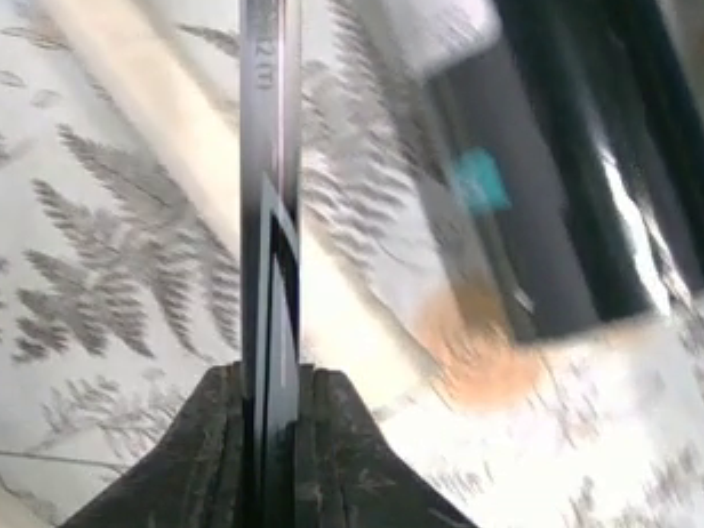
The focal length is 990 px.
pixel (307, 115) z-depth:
11.6 in.
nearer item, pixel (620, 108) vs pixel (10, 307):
Pixel (620, 108).
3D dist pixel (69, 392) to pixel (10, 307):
1.2 in.
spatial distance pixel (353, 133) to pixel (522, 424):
4.0 in.
